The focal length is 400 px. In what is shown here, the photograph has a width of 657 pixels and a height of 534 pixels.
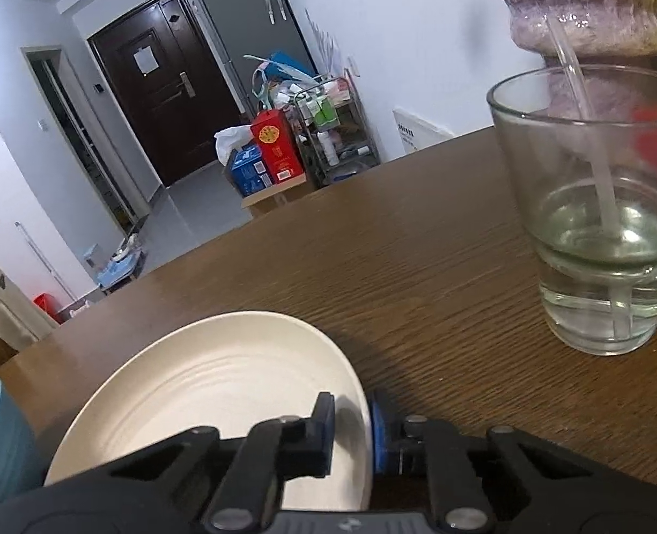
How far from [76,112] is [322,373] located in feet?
14.01

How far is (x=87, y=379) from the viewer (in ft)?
0.96

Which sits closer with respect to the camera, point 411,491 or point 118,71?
point 411,491

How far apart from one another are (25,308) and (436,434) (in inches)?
31.83

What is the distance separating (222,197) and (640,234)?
11.116 feet

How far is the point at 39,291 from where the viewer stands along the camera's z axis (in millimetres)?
2452

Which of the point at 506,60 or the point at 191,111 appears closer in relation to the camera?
the point at 506,60

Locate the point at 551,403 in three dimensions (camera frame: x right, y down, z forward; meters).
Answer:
(0.090, 0.054, 0.136)

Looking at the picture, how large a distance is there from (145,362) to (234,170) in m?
1.59

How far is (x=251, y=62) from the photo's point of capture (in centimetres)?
247.2

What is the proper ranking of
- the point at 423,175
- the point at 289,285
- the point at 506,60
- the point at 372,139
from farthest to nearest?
the point at 372,139 > the point at 506,60 > the point at 423,175 > the point at 289,285

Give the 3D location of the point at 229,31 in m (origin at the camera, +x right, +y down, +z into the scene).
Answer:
(-0.688, -1.619, 2.337)

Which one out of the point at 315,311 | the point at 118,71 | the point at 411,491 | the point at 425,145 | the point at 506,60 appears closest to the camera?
the point at 411,491

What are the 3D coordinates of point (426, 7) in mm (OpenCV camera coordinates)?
(177, -504, 634)

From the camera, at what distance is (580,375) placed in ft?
0.46

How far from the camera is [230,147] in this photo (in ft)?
6.36

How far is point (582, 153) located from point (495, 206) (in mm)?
176

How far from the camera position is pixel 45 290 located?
2464 mm

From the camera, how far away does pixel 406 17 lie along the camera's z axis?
2.456 ft

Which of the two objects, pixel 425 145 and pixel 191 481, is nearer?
pixel 191 481

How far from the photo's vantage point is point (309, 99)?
1562mm

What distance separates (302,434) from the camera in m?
0.10

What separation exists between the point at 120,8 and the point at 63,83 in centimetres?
114.6
